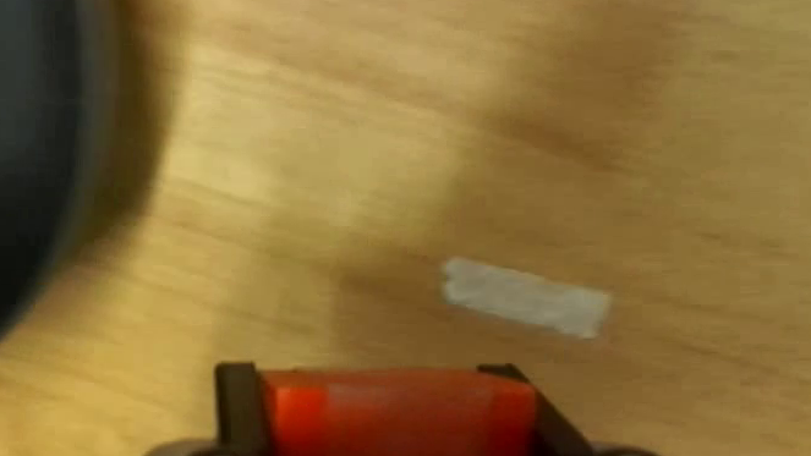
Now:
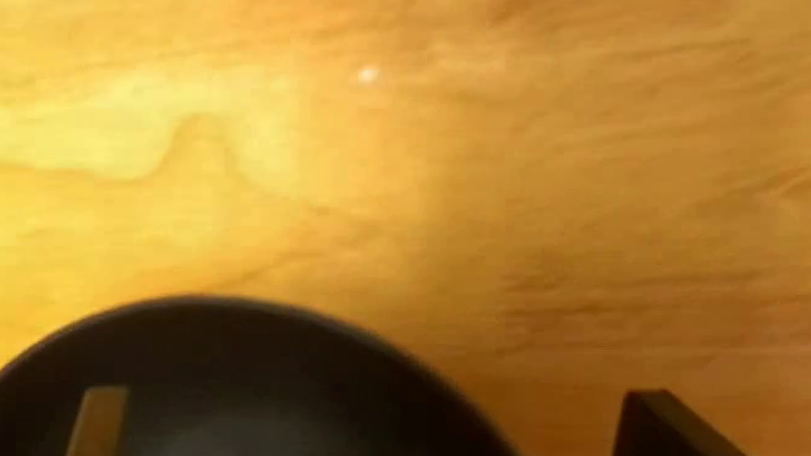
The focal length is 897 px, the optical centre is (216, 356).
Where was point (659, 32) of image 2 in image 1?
out of view
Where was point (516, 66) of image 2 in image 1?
out of view
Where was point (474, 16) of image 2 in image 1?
out of view
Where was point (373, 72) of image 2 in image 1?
out of view
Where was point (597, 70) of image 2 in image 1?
out of view
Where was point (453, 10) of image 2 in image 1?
out of view
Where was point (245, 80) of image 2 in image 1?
out of view
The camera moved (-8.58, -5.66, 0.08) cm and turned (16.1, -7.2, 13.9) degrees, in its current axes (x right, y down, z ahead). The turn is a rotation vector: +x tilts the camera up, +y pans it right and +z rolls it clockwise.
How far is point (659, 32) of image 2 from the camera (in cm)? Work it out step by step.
Same point in image 1: out of view, so can't triangulate
Depth ≈ 22.0 cm
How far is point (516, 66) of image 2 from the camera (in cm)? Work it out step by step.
Same point in image 1: out of view, so can't triangulate
Depth ≈ 23.0 cm
